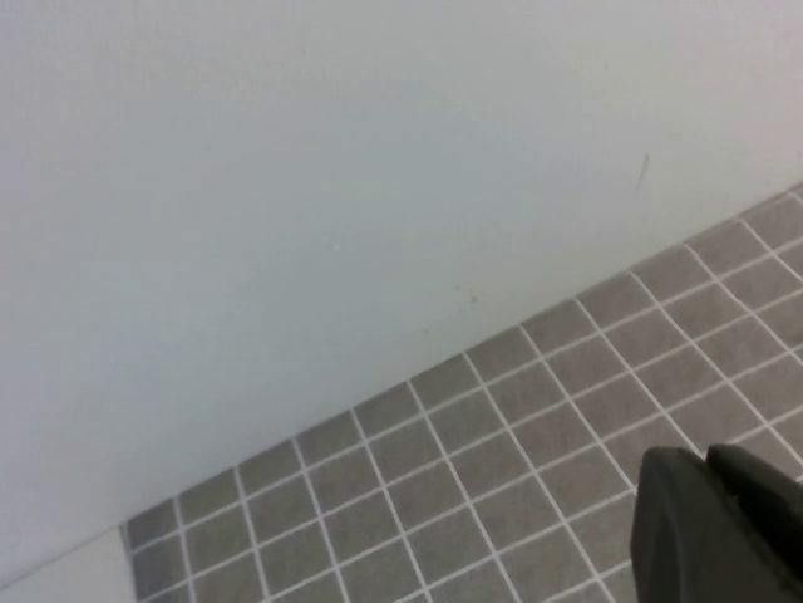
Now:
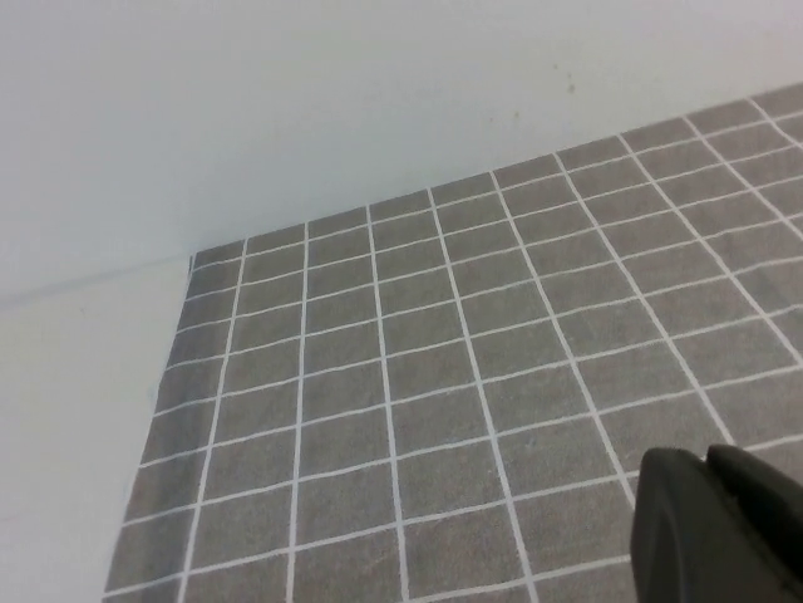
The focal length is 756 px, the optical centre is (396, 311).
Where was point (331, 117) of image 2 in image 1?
[249, 378]
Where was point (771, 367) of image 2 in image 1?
out of view
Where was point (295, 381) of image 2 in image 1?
out of view
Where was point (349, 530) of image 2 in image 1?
out of view
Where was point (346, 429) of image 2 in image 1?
out of view
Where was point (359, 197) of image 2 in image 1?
[285, 428]
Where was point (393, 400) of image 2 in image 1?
out of view
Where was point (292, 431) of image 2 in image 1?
out of view
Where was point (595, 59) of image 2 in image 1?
[493, 274]
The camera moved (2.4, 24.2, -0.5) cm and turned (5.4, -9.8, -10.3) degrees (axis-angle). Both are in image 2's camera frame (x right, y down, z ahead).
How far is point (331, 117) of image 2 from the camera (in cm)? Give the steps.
Match in image 1: (249, 378)
Lens distortion: small
Corrected for the turn = (249, 378) rotated by (-5.4, 9.8, 10.3) degrees = (363, 433)
Parallax in y = 433 − 117 = 316 px
Pixels from centre = 433 − 311 = 122 px
Depth = (focal length × move down − pixels from centre × move ahead) / parallax = (756 × 24.2 − 122 × (-0.5)) / 316 = (18295.2 − (-61)) / 316 = 18356.2 / 316 = 58.1 cm
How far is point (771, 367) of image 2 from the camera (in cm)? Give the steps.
Match in image 1: out of view, so can't triangulate
Depth ≈ 37.6 cm
